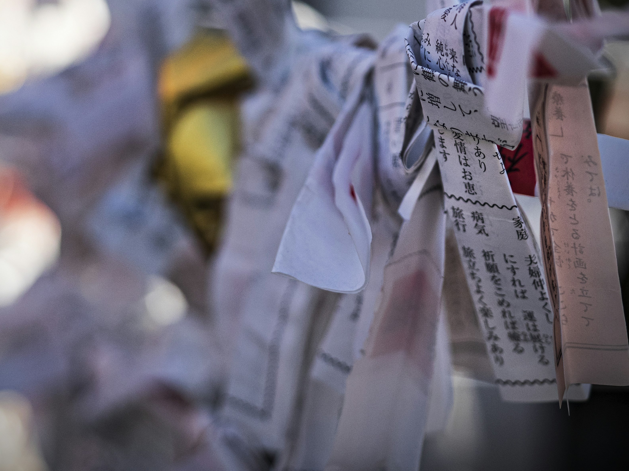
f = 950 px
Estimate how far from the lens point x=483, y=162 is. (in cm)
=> 22.9
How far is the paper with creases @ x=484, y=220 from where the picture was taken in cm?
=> 23.6
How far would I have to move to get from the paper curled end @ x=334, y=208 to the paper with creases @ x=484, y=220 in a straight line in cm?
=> 3.9
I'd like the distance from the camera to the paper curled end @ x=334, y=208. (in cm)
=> 25.1
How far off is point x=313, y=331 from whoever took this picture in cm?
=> 31.6
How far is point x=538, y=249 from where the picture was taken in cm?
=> 24.4
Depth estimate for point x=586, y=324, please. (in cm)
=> 23.3
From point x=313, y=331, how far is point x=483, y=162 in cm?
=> 11.1
